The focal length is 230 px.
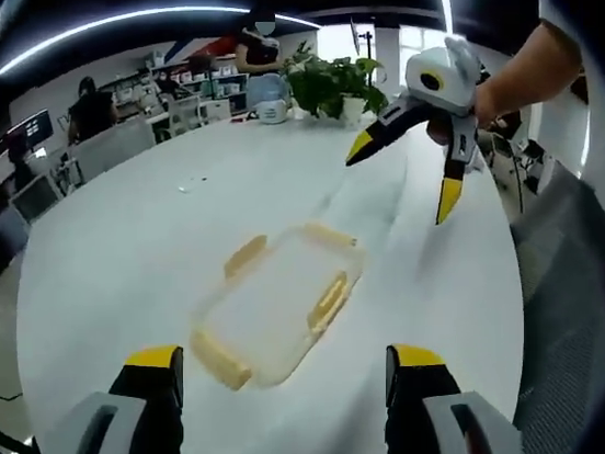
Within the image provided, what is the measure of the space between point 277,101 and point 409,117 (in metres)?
0.709

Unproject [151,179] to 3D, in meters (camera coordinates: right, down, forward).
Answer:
(-0.386, -0.129, 0.498)

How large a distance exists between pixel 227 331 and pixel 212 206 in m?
0.230

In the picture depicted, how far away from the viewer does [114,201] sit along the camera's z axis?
0.426 m

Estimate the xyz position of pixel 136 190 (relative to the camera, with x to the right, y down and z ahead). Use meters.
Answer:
(-0.401, -0.096, 0.454)

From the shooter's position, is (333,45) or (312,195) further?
(333,45)

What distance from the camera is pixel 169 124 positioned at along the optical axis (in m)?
2.268

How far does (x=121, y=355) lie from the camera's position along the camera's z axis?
151 mm

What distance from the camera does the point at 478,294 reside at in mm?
201

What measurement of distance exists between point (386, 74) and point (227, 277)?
6.188 metres

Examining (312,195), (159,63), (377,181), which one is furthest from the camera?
(159,63)

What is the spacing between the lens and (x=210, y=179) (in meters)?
0.448

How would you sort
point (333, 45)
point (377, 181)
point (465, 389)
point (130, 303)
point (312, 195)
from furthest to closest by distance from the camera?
1. point (333, 45)
2. point (377, 181)
3. point (312, 195)
4. point (130, 303)
5. point (465, 389)

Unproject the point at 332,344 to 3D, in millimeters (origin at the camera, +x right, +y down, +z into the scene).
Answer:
(26, 98, 176)

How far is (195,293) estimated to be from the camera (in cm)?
22.1

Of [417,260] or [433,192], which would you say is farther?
[433,192]

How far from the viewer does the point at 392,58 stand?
4230 mm

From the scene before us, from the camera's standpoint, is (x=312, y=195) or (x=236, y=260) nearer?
(x=236, y=260)

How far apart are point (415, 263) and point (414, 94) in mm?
202

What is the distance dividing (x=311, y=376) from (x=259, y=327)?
65 millimetres

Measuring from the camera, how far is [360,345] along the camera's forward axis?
0.174 meters

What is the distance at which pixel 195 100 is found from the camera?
2.393 m

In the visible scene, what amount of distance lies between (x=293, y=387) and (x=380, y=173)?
0.411m
